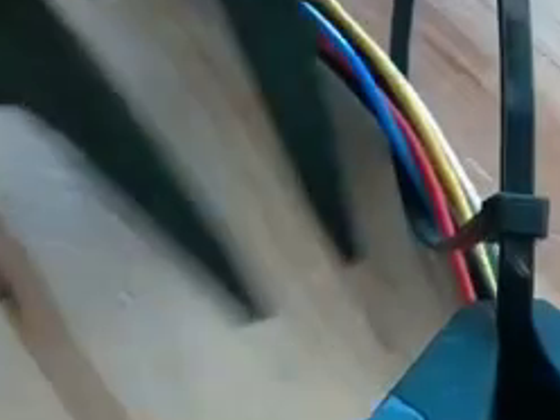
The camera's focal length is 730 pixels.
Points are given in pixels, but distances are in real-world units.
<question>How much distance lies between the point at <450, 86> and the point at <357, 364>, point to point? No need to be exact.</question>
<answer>Around 7 centimeters</answer>
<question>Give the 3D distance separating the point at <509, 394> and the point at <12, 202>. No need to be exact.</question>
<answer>Around 13 centimeters</answer>
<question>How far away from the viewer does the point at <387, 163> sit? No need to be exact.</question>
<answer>Around 16 centimeters</answer>
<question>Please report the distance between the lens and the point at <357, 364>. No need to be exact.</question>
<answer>Around 14 centimeters</answer>
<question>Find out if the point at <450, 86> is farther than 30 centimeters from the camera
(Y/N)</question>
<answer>N</answer>
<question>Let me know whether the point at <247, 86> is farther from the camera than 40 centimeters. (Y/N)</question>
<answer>N</answer>
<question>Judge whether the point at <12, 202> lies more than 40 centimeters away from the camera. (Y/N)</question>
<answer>N</answer>
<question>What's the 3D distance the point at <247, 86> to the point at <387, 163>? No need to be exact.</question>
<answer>Around 4 centimeters</answer>
